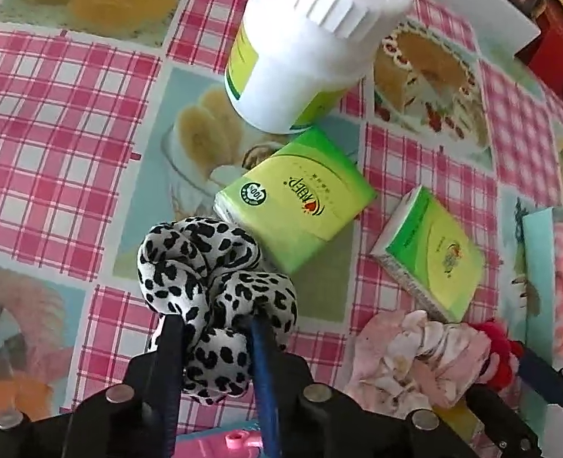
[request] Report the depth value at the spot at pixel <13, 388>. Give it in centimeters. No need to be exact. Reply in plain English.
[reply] The range from the camera to the spot at pixel <13, 388> is 11 cm.
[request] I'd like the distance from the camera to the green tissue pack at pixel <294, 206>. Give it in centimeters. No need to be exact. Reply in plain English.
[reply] Seen from the camera, the green tissue pack at pixel <294, 206> lies at a depth of 16 cm.
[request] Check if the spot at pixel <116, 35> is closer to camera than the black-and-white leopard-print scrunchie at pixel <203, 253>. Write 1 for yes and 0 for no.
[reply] 0
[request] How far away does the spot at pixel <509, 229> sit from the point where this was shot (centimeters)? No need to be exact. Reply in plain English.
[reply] The spot at pixel <509, 229> has a depth from the camera of 24 cm.
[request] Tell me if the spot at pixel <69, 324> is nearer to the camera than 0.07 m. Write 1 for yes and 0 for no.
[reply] 0
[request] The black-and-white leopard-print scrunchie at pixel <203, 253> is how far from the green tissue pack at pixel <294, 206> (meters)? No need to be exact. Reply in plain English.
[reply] Measured point to point, the green tissue pack at pixel <294, 206> and the black-and-white leopard-print scrunchie at pixel <203, 253> are 0.05 m apart.
